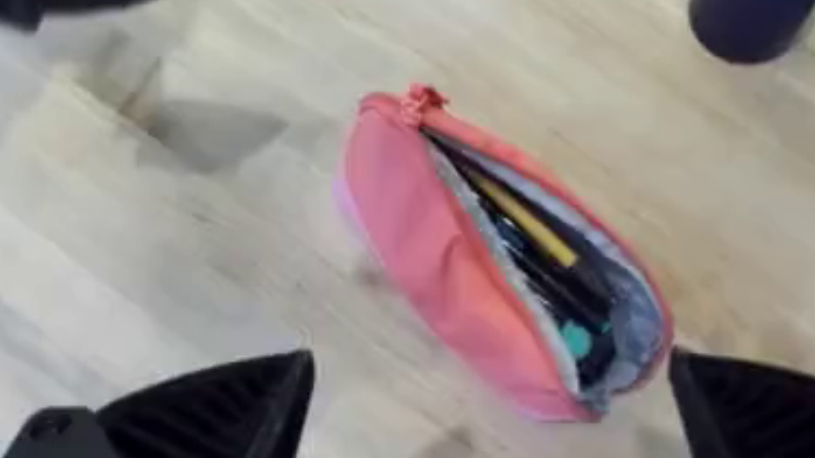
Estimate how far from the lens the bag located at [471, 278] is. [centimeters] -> 43.5 cm from the camera.
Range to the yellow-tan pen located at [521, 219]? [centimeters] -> It's roughly 46.2 cm from the lens.
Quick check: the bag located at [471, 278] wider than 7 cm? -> yes
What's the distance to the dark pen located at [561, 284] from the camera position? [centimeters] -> I'd estimate 47.1 cm.
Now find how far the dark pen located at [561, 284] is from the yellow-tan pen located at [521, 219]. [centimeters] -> Somewhere around 4.5 cm.
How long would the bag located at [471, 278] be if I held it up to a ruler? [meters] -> About 0.223 m, I think.
